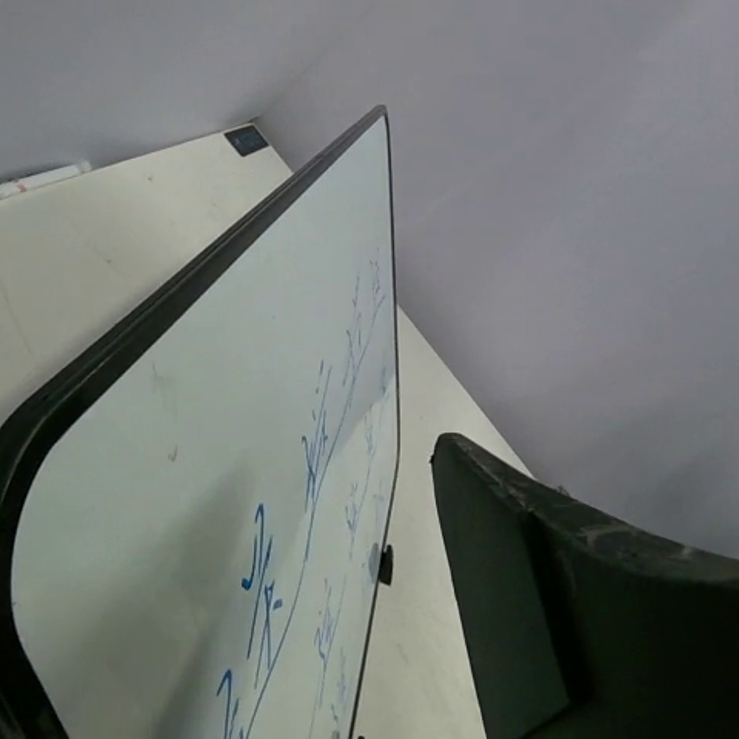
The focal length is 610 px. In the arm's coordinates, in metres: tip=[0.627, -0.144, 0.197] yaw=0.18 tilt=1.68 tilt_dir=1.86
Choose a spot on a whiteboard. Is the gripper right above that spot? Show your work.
Whiteboard: at (185, 539)
Going straight down, the gripper lands at: (238, 464)
Offset right in the image ≈ -0.012 m
Offset up in the image ≈ -0.028 m
Image right, in the arm's axes = (cos(yaw), sin(yaw)) = (cos(0.18), sin(0.18)) = (0.984, 0.179)
Image up, in the arm's axes = (-sin(yaw), cos(yaw)) = (-0.179, 0.984)
Move = offset right × image right + offset up × image up = -0.012 × (0.984, 0.179) + (-0.028) × (-0.179, 0.984) = (-0.007, -0.030) m
New position = tip + move = (0.627, -0.144) + (-0.007, -0.030) = (0.620, -0.174) m
Length of the move = √((-0.007)² + (-0.030)²) = 0.031 m
Lined up (within 0.02 m)? 0.031 ≥ 0.02, so no
